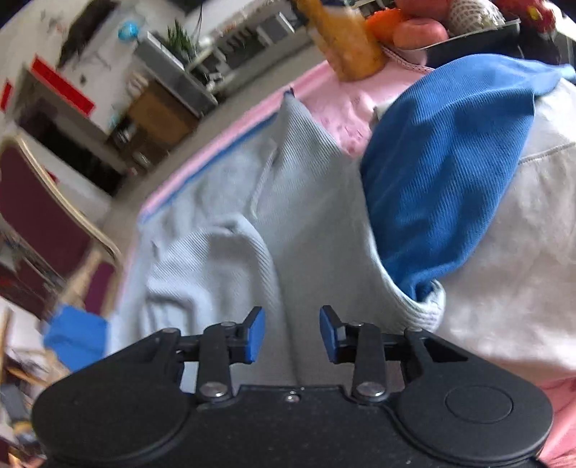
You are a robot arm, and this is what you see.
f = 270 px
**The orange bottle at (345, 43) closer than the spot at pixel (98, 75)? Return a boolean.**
True

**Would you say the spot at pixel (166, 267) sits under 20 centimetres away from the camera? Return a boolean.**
False

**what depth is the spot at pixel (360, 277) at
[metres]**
About 0.171 metres.

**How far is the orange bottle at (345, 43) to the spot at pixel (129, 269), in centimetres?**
About 54.3 centimetres.

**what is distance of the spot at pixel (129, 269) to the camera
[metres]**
About 0.457 metres.

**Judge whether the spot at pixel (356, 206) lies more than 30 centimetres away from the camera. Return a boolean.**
False

